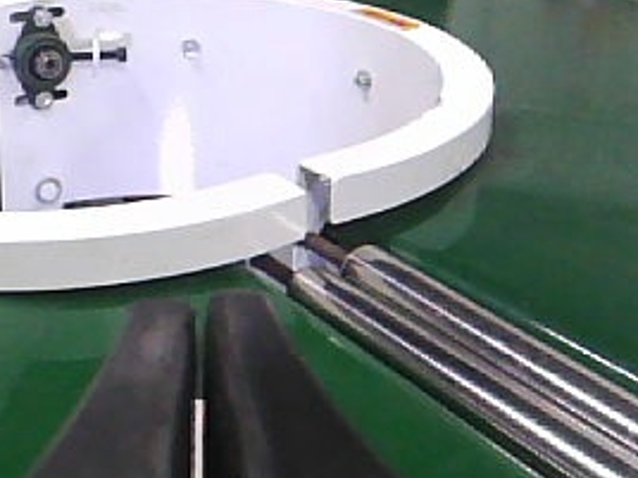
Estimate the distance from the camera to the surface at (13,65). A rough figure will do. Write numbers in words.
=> One hundred fourteen centimetres.
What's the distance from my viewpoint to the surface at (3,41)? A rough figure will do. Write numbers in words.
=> One hundred thirteen centimetres.
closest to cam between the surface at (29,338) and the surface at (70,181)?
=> The surface at (29,338).
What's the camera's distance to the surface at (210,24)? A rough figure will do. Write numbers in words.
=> One hundred nineteen centimetres.
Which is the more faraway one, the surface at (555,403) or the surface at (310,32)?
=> The surface at (310,32).
